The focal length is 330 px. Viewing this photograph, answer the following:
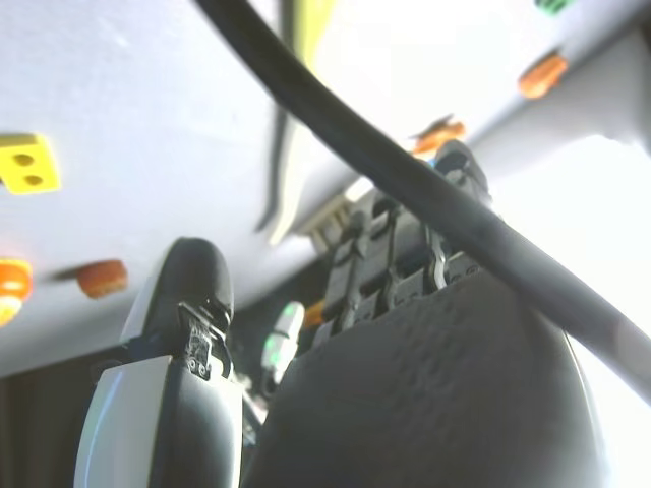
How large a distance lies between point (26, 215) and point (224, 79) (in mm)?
175

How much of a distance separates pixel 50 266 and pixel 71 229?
0.07m

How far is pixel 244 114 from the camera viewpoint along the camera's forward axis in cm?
24.1

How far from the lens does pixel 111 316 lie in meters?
0.51

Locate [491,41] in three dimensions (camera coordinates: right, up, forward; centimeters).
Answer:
(13.1, 19.0, 29.2)

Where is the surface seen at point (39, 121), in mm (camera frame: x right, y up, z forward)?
(-165, 71, 173)

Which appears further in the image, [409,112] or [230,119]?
[409,112]

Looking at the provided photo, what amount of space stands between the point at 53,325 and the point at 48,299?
10.5 centimetres

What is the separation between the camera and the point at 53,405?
0.62 metres

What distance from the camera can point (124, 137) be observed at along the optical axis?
21.1 centimetres

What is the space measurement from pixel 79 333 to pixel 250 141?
18.60 inches

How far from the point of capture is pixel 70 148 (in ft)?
0.65

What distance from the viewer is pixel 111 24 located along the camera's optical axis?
14.8cm

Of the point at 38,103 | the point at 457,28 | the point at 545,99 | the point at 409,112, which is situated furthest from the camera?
the point at 545,99

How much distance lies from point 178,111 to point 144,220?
0.14 meters

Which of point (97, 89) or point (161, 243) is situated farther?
point (161, 243)

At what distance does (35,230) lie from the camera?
0.25 meters

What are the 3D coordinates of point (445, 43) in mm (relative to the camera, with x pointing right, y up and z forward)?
(81, 170, 265)

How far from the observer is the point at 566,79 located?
44.4 centimetres

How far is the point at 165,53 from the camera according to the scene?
17.2 cm

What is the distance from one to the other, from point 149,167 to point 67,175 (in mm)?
50

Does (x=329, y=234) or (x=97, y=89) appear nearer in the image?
(x=97, y=89)

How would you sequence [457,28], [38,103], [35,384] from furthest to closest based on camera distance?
[35,384]
[457,28]
[38,103]
